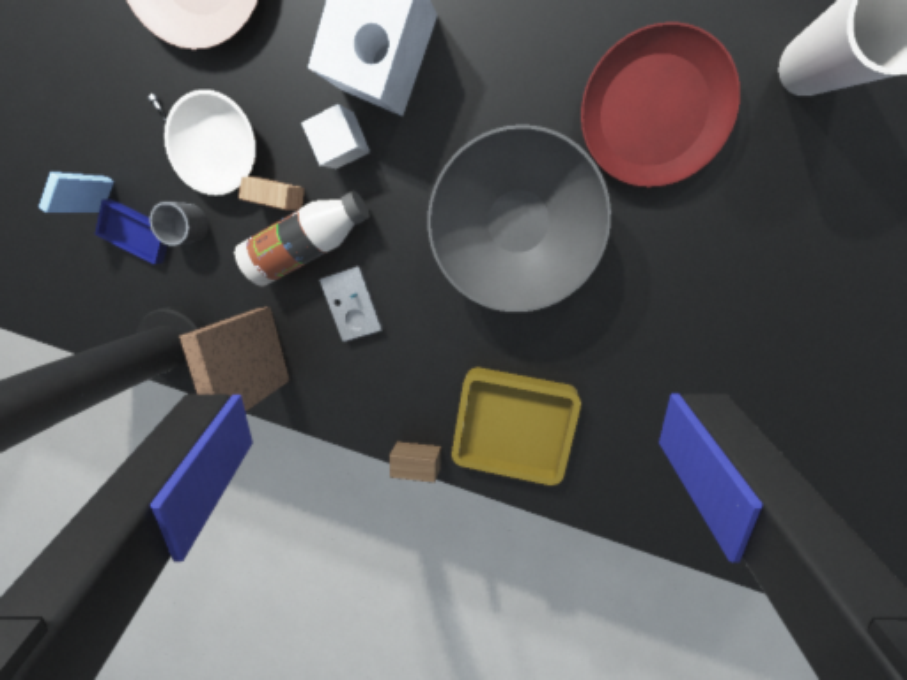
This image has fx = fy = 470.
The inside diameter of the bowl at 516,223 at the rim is 15.6 centimetres.
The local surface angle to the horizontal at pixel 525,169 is 43°.
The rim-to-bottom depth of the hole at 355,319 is 0.8 centimetres.
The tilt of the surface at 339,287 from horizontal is 0°.
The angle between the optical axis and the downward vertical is 17°.
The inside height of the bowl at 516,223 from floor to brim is 6.1 centimetres.
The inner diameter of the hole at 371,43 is 3.1 centimetres.
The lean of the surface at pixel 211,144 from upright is 90°.
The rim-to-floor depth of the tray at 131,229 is 1.0 centimetres.
